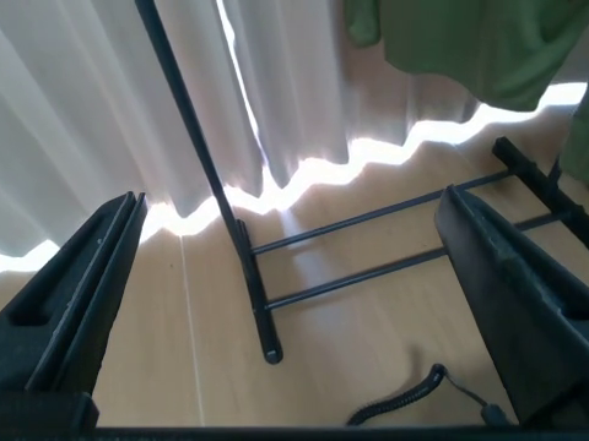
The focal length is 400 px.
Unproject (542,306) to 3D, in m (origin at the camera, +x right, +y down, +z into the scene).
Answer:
(0.074, 0.026, 0.125)

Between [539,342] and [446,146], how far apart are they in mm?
1120

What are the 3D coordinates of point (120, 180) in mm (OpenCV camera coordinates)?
(-416, -96, 918)

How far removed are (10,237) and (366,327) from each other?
89.6cm

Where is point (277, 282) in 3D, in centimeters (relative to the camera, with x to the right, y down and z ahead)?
(-4.3, 14.8, 95.9)

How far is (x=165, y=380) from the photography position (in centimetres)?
85.3

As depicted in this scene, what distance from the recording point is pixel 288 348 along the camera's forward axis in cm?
86.1

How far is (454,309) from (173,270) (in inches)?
26.62

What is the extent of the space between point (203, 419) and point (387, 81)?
863 millimetres

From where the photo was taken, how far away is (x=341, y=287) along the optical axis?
0.932m

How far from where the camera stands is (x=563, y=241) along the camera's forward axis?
932 mm

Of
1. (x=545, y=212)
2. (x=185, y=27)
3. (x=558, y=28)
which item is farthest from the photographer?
(x=545, y=212)

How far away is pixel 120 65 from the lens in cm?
71.6

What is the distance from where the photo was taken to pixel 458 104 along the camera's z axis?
3.494ft

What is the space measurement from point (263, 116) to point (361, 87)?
9.83 inches

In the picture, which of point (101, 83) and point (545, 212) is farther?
point (545, 212)

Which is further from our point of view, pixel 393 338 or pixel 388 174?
pixel 388 174

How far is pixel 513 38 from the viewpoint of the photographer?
1.924 feet

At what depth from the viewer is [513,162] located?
1.064 meters

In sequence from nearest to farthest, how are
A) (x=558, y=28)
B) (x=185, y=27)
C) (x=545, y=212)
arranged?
(x=558, y=28) → (x=185, y=27) → (x=545, y=212)

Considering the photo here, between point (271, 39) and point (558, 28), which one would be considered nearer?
point (558, 28)

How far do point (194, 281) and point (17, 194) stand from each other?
45.8 centimetres

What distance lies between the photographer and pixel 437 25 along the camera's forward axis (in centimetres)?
67.8
